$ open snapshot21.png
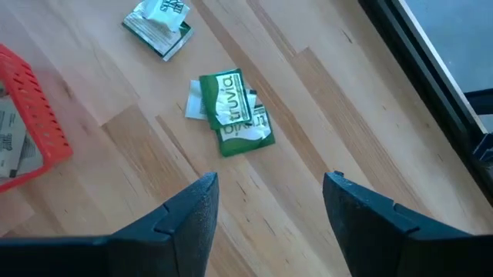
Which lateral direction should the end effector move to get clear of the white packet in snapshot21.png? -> right
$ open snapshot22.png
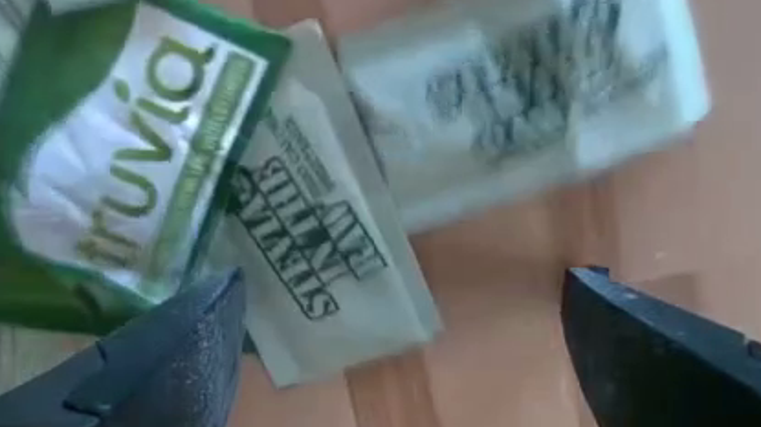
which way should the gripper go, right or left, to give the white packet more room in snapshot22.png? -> left
